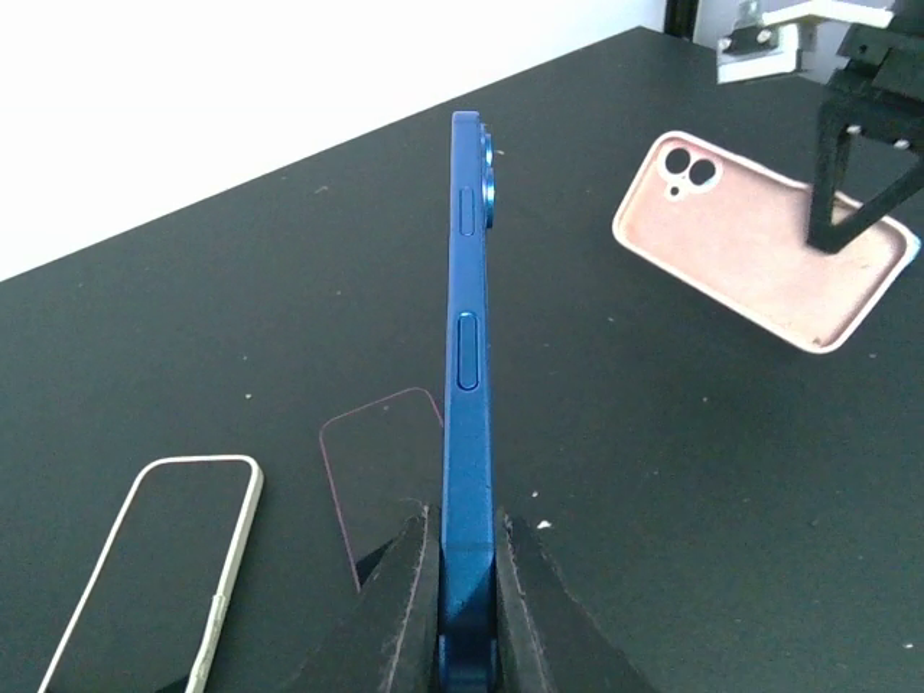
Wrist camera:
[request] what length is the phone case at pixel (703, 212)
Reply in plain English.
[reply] Probably 150 mm.
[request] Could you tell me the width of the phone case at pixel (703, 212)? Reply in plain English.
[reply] The phone case at pixel (703, 212): about 77 mm.
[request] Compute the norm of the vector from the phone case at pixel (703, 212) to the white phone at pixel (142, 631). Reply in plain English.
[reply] Somewhere around 379 mm.
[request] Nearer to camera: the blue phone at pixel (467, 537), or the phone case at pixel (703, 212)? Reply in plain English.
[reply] That's the blue phone.
